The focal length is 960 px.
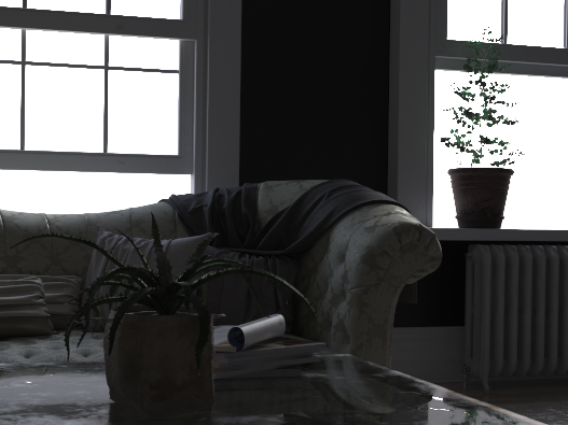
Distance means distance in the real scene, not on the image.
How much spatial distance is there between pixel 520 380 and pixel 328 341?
7.35ft

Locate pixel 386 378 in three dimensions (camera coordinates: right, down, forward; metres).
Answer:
(0.25, 0.40, 2.30)

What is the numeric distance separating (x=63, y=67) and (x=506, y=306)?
9.14 feet

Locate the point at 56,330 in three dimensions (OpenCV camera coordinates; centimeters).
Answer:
(-98, 51, 406)

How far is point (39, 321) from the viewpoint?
3831 mm

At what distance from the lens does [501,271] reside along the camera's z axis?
537cm

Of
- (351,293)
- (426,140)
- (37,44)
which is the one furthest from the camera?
(426,140)

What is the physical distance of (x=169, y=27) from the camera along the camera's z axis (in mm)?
5050

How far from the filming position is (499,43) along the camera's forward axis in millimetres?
5692

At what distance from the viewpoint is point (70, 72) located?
4.96 metres

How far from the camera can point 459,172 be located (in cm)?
546

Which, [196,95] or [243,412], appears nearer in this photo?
[243,412]

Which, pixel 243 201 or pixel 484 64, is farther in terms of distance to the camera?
pixel 484 64

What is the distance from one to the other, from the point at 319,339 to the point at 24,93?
6.74 feet

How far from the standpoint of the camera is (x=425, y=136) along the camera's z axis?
216 inches

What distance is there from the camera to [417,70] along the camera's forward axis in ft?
18.0

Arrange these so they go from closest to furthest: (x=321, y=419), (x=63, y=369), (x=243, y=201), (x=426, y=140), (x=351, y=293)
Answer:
1. (x=321, y=419)
2. (x=63, y=369)
3. (x=351, y=293)
4. (x=243, y=201)
5. (x=426, y=140)

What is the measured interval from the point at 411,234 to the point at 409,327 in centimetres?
197

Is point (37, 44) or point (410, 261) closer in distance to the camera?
point (410, 261)

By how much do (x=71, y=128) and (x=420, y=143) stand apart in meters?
1.96

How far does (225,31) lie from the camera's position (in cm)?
512

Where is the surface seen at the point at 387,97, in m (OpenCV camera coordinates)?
(0.60, -0.67, 5.57)

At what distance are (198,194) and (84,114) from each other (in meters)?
0.84
